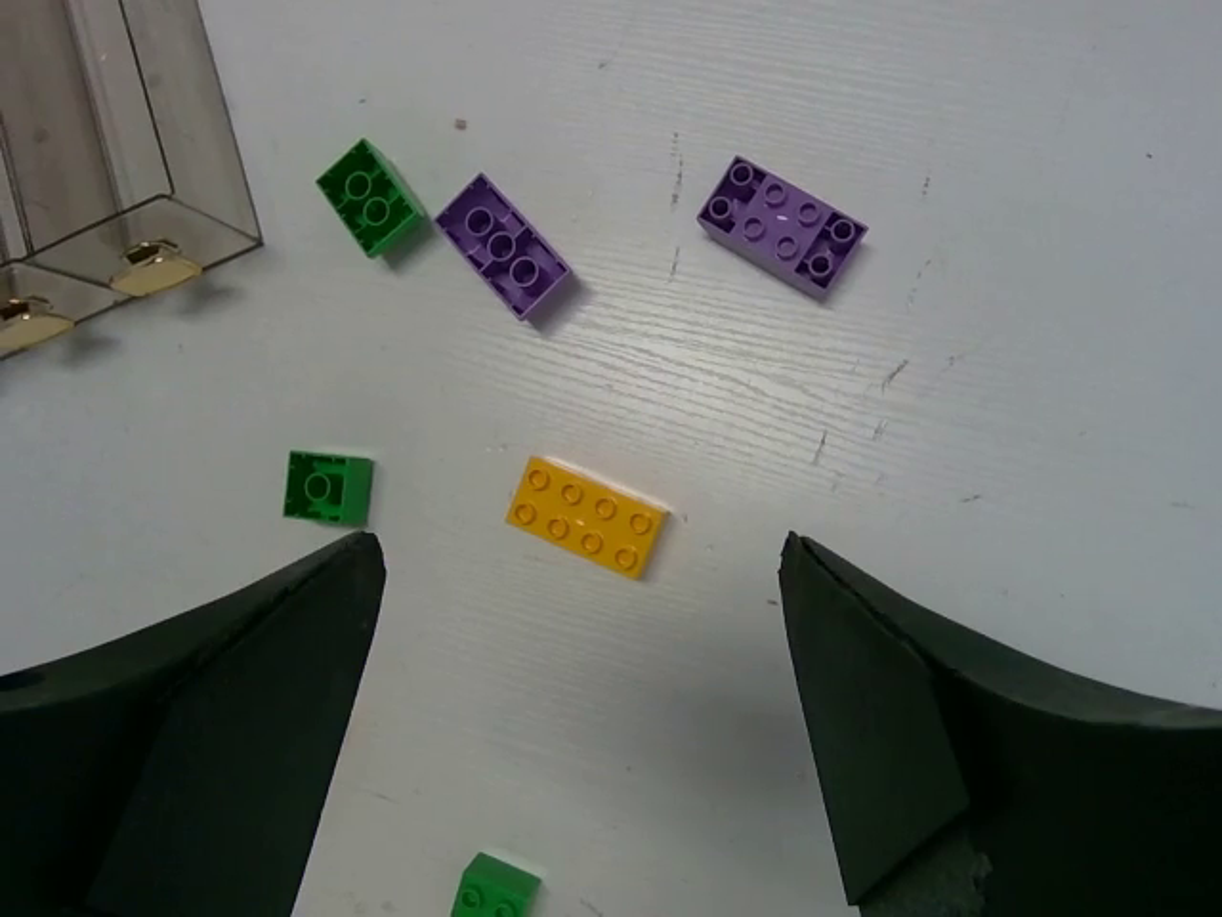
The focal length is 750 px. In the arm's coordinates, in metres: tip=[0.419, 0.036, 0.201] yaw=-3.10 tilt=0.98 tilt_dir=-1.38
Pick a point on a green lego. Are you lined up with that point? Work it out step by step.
Green lego: pixel (371, 199)
Spot straight below the gripper: (687, 539)
Gap right in the picture ≈ -0.145 m
Gap up in the picture ≈ 0.156 m
Picture right, in the arm's axes = (cos(yaw), sin(yaw)) = (cos(-3.10), sin(-3.10)) = (-0.999, -0.042)
Picture up, in the arm's axes = (-sin(yaw), cos(yaw)) = (0.042, -0.999)
Move = gap right · picture right + gap up · picture up = -0.145 · (-0.999, -0.042) + 0.156 · (0.042, -0.999) = (0.151, -0.150) m
Target = tip + move = (0.419, 0.036) + (0.151, -0.150) = (0.570, -0.114) m
Distance to move = √(0.151² + (-0.150)²) = 0.213 m
Lined up (within 0.02 m)? 0.213 ≥ 0.02, so no
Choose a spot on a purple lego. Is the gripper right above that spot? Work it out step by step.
Purple lego: pixel (757, 214)
Spot straight below the gripper: (687, 539)
Gap right in the picture ≈ 0.032 m
Gap up in the picture ≈ 0.135 m
Picture right, in the arm's axes = (cos(yaw), sin(yaw)) = (cos(-3.10), sin(-3.10)) = (-0.999, -0.042)
Picture up, in the arm's axes = (-sin(yaw), cos(yaw)) = (0.042, -0.999)
Move = gap right · picture right + gap up · picture up = 0.032 · (-0.999, -0.042) + 0.135 · (0.042, -0.999) = (-0.026, -0.136) m
Target = tip + move = (0.419, 0.036) + (-0.026, -0.136) = (0.393, -0.100) m
Distance to move = √((-0.026)² + (-0.136)²) = 0.138 m
Lined up (within 0.02 m)? 0.138 ≥ 0.02, so no
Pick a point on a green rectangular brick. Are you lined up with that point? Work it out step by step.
Green rectangular brick: pixel (493, 889)
Spot straight below the gripper: (687, 539)
Gap right in the picture ≈ -0.083 m
Gap up in the picture ≈ -0.154 m
Picture right, in the arm's axes = (cos(yaw), sin(yaw)) = (cos(-3.10), sin(-3.10)) = (-0.999, -0.042)
Picture up, in the arm's axes = (-sin(yaw), cos(yaw)) = (0.042, -0.999)
Move = gap right · picture right + gap up · picture up = -0.083 · (-0.999, -0.042) + (-0.154) · (0.042, -0.999) = (0.076, 0.157) m
Target = tip + move = (0.419, 0.036) + (0.076, 0.157) = (0.495, 0.193) m
Distance to move = √(0.076² + 0.157²) = 0.174 m
Lined up (within 0.02 m)? 0.174 ≥ 0.02, so no
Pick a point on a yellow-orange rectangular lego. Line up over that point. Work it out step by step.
Yellow-orange rectangular lego: pixel (562, 507)
Spot straight below the gripper: (687, 539)
Gap right in the picture ≈ -0.052 m
Gap up in the picture ≈ 0.014 m
Picture right, in the arm's axes = (cos(yaw), sin(yaw)) = (cos(-3.10), sin(-3.10)) = (-0.999, -0.042)
Picture up, in the arm's axes = (-sin(yaw), cos(yaw)) = (0.042, -0.999)
Move = gap right · picture right + gap up · picture up = -0.052 · (-0.999, -0.042) + 0.014 · (0.042, -0.999) = (0.053, -0.012) m
Target = tip + move = (0.419, 0.036) + (0.053, -0.012) = (0.472, 0.024) m
Distance to move = √(0.053² + (-0.012)²) = 0.054 m
Lined up before the move (within 0.02 m)? 0.054 ≥ 0.02, so no
